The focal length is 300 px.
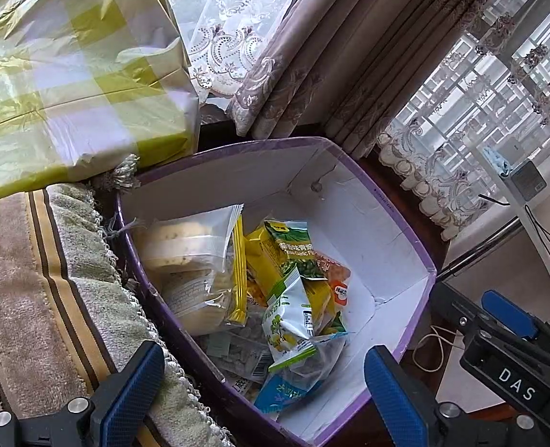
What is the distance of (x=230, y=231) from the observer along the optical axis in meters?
0.20

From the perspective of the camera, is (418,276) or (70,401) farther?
(418,276)

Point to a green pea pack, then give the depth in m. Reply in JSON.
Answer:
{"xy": [297, 251], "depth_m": 0.283}

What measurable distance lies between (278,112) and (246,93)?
0.490ft

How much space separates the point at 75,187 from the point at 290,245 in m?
0.20

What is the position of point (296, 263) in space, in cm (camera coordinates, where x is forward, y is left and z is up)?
(27.2, -2.0, -3.7)

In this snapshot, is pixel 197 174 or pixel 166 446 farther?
pixel 197 174

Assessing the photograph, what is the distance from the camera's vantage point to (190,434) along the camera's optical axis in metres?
0.08

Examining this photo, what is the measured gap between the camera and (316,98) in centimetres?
131.5

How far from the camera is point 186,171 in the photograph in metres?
0.25

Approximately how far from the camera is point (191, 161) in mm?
253

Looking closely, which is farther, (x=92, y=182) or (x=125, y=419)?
(x=92, y=182)

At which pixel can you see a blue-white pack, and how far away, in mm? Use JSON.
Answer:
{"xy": [282, 390], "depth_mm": 233}

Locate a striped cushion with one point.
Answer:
(4,319)

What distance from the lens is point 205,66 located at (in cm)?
97.5

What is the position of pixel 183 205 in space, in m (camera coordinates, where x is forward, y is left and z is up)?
(0.291, 0.092, 0.019)

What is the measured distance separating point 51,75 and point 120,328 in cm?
26.1

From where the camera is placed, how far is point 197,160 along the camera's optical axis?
25.7 cm

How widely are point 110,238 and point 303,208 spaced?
33.9cm

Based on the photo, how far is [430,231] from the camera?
1662mm
